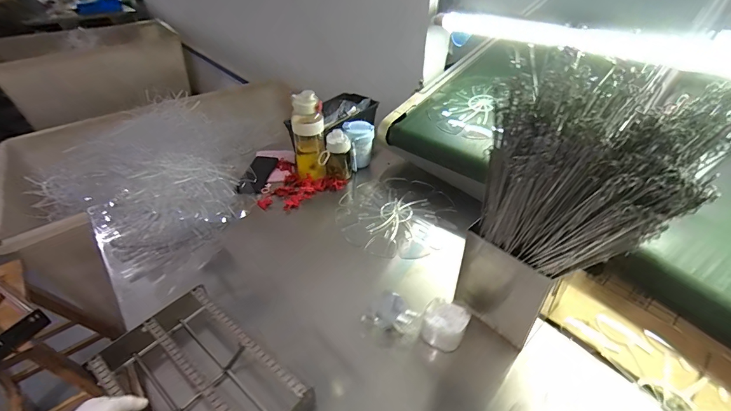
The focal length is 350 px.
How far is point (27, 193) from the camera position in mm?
1122

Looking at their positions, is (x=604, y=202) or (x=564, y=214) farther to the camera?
(x=564, y=214)

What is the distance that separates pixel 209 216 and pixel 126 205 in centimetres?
18.2

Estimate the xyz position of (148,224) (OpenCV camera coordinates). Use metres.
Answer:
(-0.513, 0.046, 0.838)

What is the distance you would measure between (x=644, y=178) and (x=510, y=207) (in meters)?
0.170

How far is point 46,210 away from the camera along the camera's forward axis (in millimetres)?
1135

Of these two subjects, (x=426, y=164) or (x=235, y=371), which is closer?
(x=235, y=371)

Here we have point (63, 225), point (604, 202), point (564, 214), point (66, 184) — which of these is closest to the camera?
point (604, 202)

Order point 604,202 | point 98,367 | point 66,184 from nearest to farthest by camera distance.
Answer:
1. point 604,202
2. point 98,367
3. point 66,184

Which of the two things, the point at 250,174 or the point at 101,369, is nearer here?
the point at 101,369

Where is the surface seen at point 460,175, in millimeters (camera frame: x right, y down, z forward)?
(294, -91, 1096)

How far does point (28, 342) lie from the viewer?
2.592 ft

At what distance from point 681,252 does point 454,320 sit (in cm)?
44.4

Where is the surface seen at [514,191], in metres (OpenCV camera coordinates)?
(0.203, -0.019, 0.483)

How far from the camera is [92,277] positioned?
1177 mm

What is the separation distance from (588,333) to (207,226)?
2.807 ft

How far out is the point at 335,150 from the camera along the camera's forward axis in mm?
1000

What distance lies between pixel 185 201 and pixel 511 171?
0.729 metres

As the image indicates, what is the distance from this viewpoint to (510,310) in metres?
0.665

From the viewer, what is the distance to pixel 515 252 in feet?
1.791

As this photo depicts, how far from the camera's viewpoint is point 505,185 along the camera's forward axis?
1.611ft

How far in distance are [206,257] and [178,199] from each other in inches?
6.05

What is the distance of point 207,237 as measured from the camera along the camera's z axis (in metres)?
0.876
